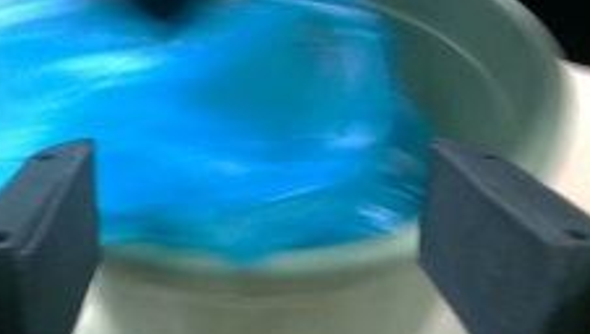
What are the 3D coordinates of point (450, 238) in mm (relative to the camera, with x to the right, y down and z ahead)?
(25, 12, 98)

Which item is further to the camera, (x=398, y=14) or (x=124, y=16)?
(x=398, y=14)

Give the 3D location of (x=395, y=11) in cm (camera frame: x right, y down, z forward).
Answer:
(4.9, -7.8, 29.0)

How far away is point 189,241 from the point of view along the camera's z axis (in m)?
0.159

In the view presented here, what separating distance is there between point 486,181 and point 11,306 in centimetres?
7.0

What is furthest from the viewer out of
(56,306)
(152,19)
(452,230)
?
(152,19)

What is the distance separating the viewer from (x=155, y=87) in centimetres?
15.4

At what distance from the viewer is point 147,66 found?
0.504 feet

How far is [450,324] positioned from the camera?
356 millimetres

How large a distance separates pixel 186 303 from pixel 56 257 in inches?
4.22

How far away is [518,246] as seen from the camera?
8.2 cm

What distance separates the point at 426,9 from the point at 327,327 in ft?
0.538

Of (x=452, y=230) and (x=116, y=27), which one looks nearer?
(x=452, y=230)

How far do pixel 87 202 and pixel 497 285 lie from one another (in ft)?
0.213

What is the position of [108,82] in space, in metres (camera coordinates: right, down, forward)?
(-0.053, -0.024, 0.154)

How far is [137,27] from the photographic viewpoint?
0.516 feet

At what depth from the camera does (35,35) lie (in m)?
0.161

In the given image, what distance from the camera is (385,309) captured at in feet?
0.644

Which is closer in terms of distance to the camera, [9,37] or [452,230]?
[452,230]

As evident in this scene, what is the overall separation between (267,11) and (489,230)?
9.7 cm

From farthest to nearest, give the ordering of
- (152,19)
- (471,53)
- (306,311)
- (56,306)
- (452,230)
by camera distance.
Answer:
(471,53)
(306,311)
(152,19)
(452,230)
(56,306)

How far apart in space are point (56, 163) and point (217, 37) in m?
0.082

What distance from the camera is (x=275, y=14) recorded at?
161 mm
